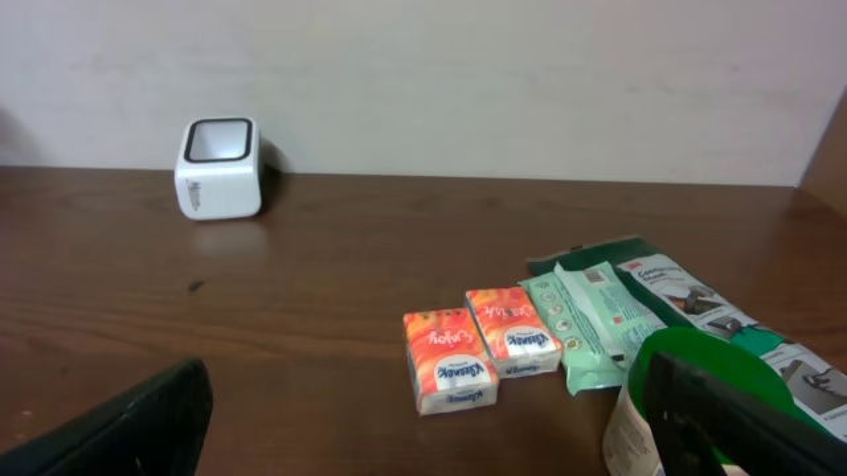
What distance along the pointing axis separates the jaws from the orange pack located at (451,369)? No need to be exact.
6 inches ahead.

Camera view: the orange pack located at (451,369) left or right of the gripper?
Looks like right.

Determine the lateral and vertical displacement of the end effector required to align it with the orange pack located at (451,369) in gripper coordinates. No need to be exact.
Go 1 inch right and 5 inches down.

